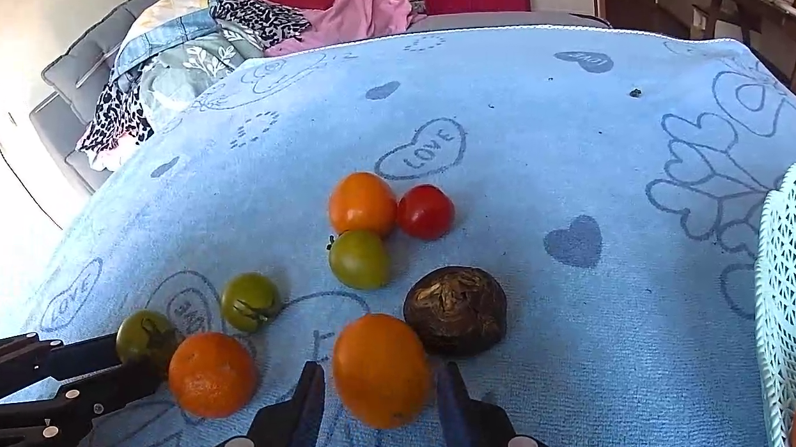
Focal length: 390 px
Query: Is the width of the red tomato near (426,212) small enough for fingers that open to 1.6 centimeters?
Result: No.
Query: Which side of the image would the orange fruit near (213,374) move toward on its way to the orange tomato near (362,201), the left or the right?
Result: right
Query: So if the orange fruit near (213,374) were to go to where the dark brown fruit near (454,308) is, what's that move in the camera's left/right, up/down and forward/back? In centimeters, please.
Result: 9.5 right, 2.8 up and 0.1 back
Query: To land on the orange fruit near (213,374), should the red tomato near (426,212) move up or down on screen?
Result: down
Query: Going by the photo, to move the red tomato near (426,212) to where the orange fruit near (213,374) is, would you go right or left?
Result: left
